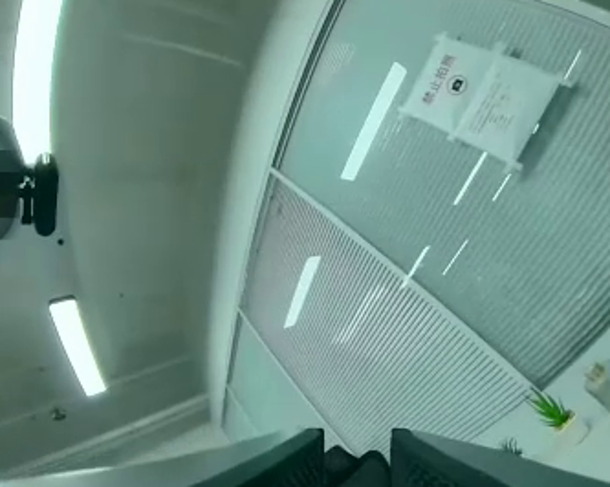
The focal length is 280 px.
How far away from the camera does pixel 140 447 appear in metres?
2.744

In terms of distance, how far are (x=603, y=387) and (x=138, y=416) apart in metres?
4.034

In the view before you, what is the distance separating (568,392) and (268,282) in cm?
162.1

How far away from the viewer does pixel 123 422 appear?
2693 millimetres

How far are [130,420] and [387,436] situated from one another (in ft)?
10.534

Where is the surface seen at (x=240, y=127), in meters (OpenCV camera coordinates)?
(-0.446, -0.794, 1.898)

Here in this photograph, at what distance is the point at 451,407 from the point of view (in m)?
0.855

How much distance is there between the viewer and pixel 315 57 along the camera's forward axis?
1.331 metres

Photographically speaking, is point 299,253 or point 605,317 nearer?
point 605,317

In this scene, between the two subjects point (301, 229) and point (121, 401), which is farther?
point (121, 401)

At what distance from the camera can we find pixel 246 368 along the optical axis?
87.52 inches

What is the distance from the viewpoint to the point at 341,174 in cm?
124.0

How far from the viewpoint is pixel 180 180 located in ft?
7.924

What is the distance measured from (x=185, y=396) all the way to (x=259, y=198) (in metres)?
2.959

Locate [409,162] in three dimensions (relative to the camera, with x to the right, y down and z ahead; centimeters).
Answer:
(37.6, -31.4, 98.3)

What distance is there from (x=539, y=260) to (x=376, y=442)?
3.903 ft

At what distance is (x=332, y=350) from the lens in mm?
1368

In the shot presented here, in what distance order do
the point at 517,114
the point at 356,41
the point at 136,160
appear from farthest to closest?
the point at 136,160
the point at 356,41
the point at 517,114

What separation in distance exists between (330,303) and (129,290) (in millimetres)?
2258

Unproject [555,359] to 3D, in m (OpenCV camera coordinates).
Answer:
(0.770, 0.336, 0.586)

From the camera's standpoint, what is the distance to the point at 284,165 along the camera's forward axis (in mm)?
1549

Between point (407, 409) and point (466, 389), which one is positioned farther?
point (407, 409)

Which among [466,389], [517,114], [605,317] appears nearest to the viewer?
[605,317]
